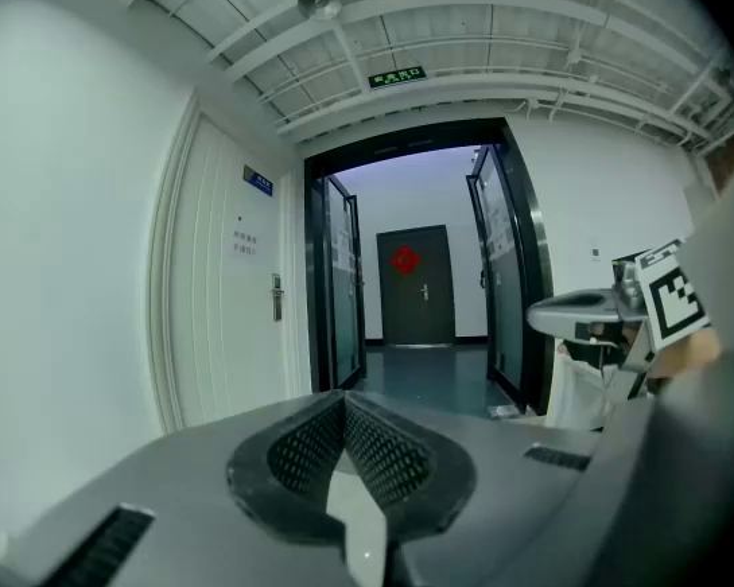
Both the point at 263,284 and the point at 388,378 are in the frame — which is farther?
the point at 388,378

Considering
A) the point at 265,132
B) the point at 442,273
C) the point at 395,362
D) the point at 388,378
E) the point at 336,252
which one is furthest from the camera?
the point at 442,273

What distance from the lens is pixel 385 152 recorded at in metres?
1.683

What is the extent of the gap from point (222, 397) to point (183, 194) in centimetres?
104.3

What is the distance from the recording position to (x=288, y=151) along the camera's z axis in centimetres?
148.6

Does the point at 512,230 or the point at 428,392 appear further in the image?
the point at 428,392

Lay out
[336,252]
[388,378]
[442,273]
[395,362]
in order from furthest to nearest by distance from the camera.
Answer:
[442,273] → [395,362] → [388,378] → [336,252]

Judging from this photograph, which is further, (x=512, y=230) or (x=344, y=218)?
(x=344, y=218)

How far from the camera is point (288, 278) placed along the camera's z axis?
1.420 m

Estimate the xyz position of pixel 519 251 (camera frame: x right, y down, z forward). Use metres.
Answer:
(1.122, -0.300, 1.320)

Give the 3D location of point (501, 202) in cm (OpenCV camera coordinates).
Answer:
(115.3, -75.1, 149.5)

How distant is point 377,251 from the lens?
407.7cm

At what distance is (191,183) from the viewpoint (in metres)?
0.705

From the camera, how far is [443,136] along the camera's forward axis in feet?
4.860

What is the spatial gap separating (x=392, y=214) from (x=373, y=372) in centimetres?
304.6

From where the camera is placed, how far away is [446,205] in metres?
3.796

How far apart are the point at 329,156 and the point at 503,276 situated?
1969 millimetres

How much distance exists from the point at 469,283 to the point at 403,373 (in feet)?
7.303

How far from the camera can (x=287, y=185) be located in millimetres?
1449

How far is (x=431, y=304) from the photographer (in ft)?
12.559

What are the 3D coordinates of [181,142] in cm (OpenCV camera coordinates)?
(-85.3, -72.1, 57.7)

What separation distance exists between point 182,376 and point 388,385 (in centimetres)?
195.1

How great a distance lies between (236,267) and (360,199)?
3.743m
